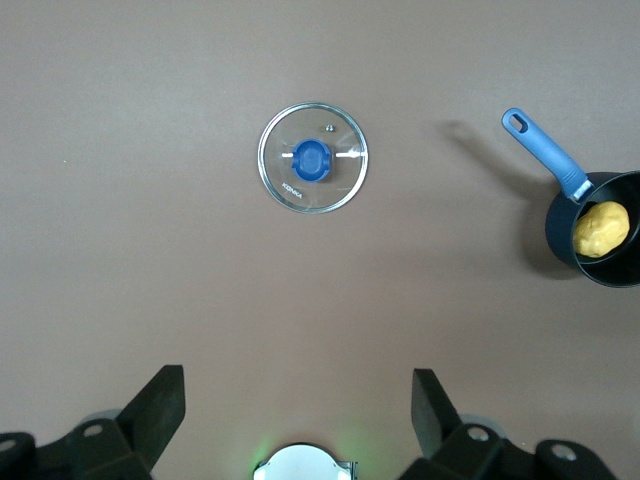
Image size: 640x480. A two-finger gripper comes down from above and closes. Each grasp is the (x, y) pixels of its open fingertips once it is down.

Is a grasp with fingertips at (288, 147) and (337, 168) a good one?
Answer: Yes

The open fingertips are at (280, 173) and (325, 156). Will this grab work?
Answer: No

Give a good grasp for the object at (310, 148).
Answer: [[306, 133], [317, 186]]

